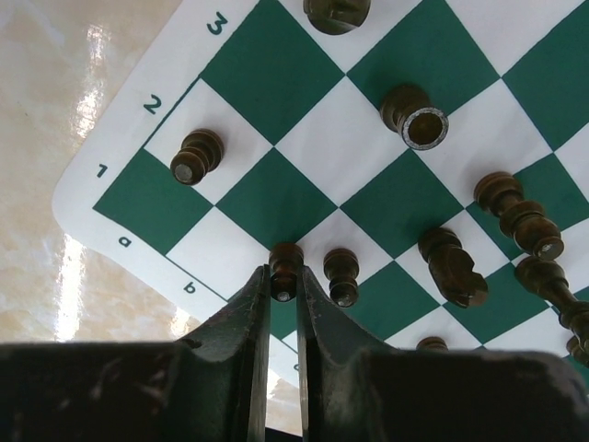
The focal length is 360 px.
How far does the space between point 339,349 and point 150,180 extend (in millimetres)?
114

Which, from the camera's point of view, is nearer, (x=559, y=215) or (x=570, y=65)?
(x=570, y=65)

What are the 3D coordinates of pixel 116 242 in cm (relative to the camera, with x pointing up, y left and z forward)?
(-0.9, 8.2, 16.5)

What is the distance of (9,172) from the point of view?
15.2 centimetres

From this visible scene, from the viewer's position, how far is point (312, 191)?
5.87 inches

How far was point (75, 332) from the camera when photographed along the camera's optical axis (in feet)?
0.644

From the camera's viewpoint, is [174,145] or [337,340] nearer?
[337,340]

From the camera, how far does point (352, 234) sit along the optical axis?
6.23 inches

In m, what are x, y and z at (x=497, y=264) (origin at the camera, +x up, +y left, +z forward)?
(-0.018, -0.092, 0.163)

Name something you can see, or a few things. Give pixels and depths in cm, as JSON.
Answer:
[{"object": "green-and-white board", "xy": [267, 87], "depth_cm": 13.0}]

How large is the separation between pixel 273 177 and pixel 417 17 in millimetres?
75

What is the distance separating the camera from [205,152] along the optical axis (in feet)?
0.424

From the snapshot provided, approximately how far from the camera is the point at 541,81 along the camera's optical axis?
0.124 metres

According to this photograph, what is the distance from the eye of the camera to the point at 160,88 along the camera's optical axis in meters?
0.132

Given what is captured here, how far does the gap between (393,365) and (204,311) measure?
163 millimetres

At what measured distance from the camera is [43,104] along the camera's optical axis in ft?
0.451

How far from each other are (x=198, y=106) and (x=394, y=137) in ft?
0.246

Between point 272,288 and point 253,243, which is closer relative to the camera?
point 272,288
